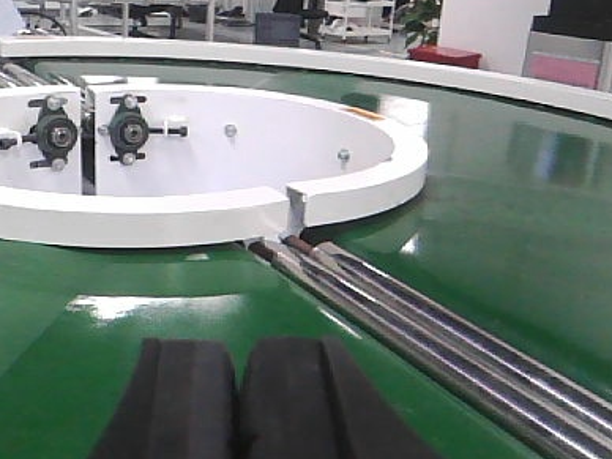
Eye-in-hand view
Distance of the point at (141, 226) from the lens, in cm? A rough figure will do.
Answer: It's about 63 centimetres away.
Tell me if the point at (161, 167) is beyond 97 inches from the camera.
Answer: no
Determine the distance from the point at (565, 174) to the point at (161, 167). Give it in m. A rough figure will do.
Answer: Looks like 0.55 metres.
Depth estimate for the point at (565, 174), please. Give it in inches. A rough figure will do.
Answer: The depth is 39 inches.
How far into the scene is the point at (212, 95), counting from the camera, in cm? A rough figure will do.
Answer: I'd say 114 centimetres.
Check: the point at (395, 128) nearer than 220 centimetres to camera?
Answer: yes
